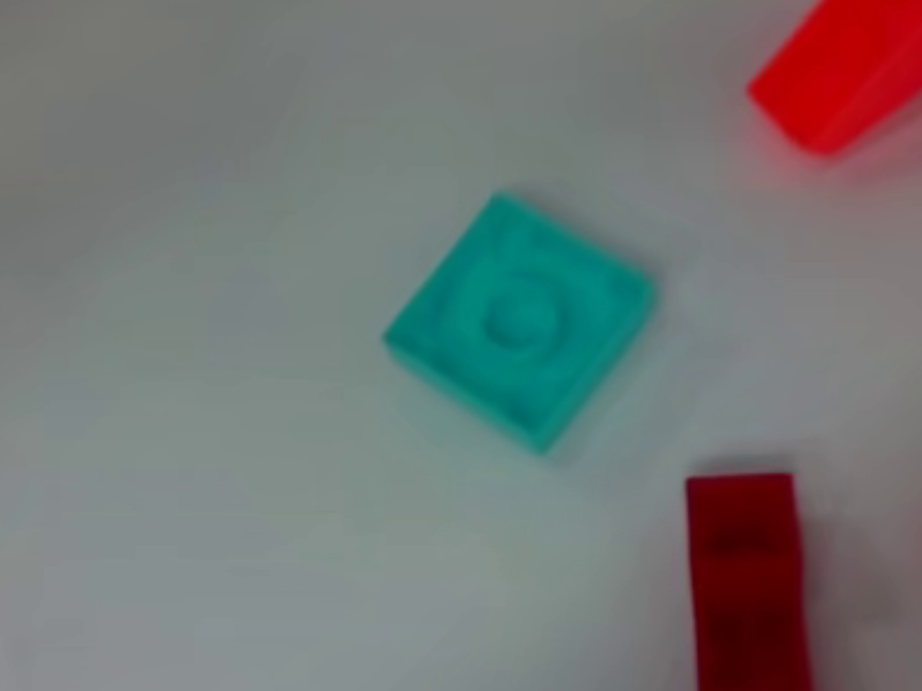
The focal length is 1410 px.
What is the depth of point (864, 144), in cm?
23.5
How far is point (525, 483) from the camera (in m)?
0.230
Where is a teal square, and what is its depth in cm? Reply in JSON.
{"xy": [520, 322], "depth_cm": 23.2}
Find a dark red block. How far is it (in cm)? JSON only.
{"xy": [754, 645], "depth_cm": 20.6}
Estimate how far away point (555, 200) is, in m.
0.245
